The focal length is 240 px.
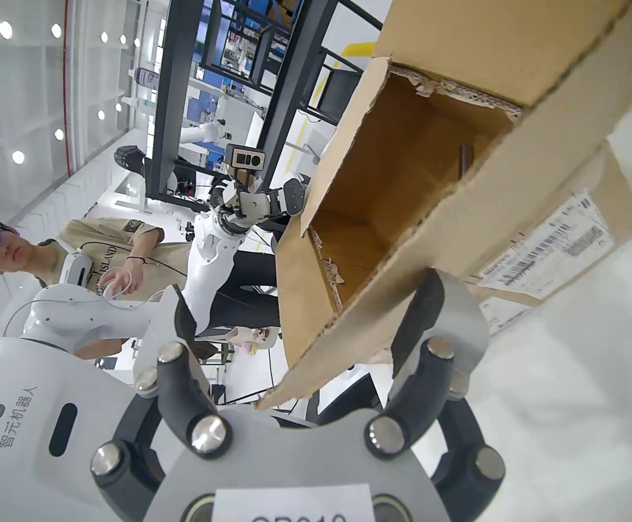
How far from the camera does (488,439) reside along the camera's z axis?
0.247m

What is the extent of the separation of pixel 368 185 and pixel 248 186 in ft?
0.721

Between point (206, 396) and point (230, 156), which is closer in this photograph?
point (206, 396)

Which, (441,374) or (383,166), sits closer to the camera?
(441,374)

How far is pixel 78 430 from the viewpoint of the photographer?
285 mm

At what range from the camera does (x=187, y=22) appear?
1.851ft

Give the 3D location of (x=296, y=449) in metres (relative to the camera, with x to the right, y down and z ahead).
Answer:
(-0.003, 0.045, 0.056)

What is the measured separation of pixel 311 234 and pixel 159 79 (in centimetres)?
59.1

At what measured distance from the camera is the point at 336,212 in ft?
1.511

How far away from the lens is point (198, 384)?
7.3cm

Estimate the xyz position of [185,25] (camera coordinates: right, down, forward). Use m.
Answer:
(-0.318, -0.598, 0.556)

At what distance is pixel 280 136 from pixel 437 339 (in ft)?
2.526

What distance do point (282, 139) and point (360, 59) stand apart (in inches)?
60.97

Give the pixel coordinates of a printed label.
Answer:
[544, 246]

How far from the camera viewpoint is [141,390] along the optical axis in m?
0.073

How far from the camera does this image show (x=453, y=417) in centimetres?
7.4

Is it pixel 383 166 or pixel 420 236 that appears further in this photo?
pixel 383 166

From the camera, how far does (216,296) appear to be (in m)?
0.858
